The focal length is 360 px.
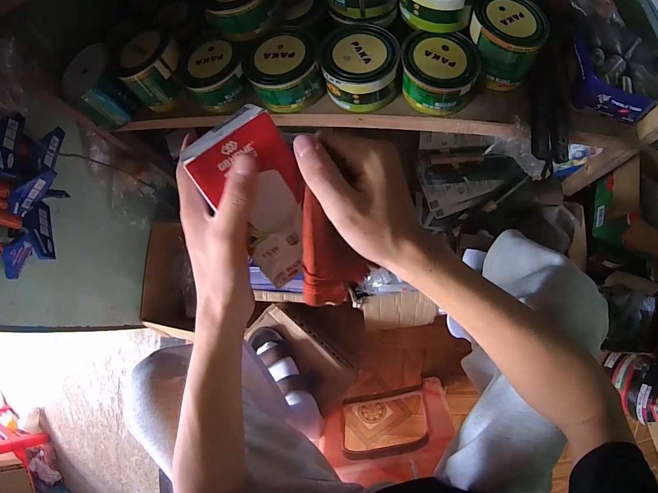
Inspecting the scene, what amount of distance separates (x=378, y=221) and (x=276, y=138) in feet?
0.304

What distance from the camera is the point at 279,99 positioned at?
1.435 ft

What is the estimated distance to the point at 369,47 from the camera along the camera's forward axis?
1.311 feet

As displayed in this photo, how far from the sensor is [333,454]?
0.568 m

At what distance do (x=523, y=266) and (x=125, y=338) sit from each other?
4.011ft

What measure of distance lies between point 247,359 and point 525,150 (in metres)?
0.538

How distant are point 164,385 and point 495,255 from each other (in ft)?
1.665

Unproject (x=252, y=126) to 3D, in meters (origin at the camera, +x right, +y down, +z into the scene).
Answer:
(-0.053, -0.082, 0.232)

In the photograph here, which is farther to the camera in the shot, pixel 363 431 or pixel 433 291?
pixel 363 431

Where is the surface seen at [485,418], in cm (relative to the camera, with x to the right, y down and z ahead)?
(18.6, 21.2, 36.4)

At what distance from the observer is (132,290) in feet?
2.564

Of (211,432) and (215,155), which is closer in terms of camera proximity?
(215,155)

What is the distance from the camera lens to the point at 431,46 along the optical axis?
392 mm

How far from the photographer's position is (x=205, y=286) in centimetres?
25.9

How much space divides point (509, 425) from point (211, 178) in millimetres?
381

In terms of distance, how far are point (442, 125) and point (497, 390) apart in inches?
14.09

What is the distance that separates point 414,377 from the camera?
926mm

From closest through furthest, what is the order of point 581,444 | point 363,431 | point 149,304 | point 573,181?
point 581,444, point 573,181, point 149,304, point 363,431

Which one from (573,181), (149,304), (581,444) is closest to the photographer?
(581,444)

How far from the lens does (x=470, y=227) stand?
71.4 cm

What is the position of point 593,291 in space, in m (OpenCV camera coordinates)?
(0.276, 0.054, 0.297)

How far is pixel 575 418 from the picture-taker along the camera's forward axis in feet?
0.745

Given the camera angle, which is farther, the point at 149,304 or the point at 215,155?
the point at 149,304
